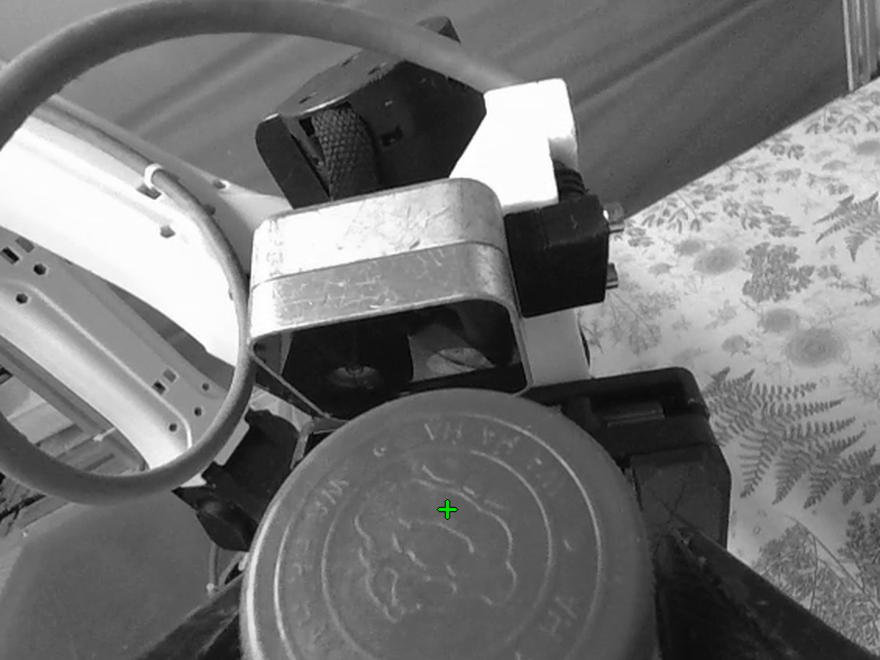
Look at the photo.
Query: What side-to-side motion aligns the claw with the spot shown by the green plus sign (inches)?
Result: left by 0.2
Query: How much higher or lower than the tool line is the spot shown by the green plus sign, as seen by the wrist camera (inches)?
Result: up by 0.9
